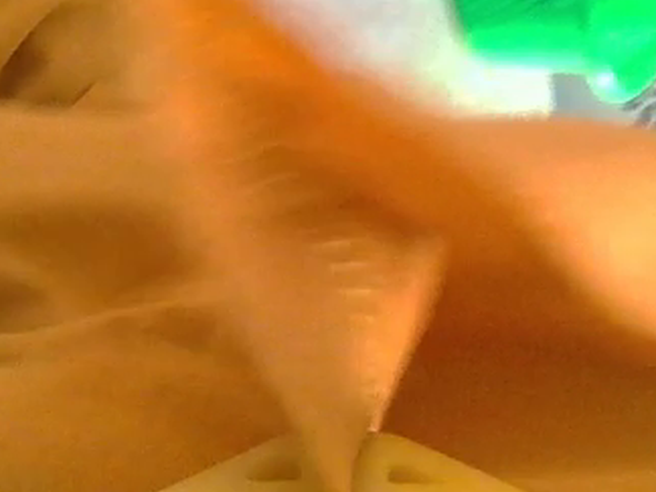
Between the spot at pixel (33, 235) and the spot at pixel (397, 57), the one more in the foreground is the spot at pixel (33, 235).
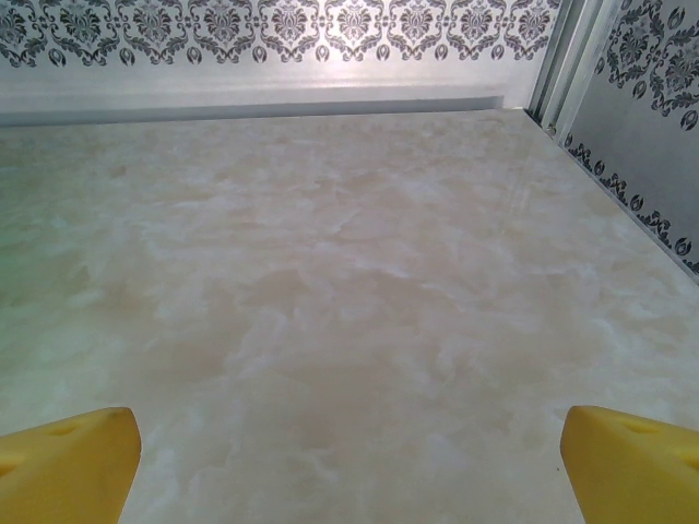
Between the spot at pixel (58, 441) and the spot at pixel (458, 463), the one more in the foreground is the spot at pixel (58, 441).
